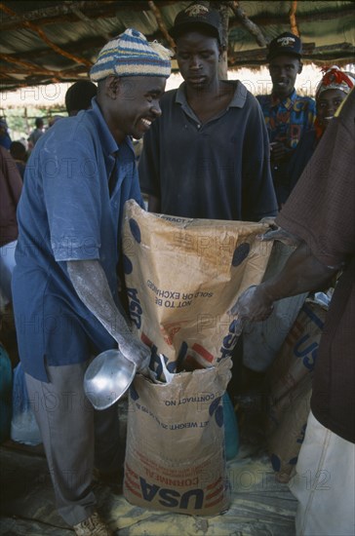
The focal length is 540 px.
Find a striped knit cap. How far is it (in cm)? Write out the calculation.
Pixel: (132, 57)
Opposite edges: (97, 60), (172, 55)
Size in the image = √((172 - 97)² + (60 - 55)²) = 75 px
Physical size ≈ 23.6 cm
Distance = focal length × physical size / size in the image = 540 × 23.6 / 75 = 169.9 cm
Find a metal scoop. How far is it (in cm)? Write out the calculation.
Pixel: (108, 378)
Opposite edges: (93, 404), (122, 354)
Size in the image = √((122 - 93)² + (404 - 354)²) = 58 px
Physical size ≈ 18.5 cm
Distance = focal length × physical size / size in the image = 540 × 18.5 / 58 = 172.2 cm
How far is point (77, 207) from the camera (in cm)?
156.5
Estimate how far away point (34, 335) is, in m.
1.810
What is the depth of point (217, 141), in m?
2.308
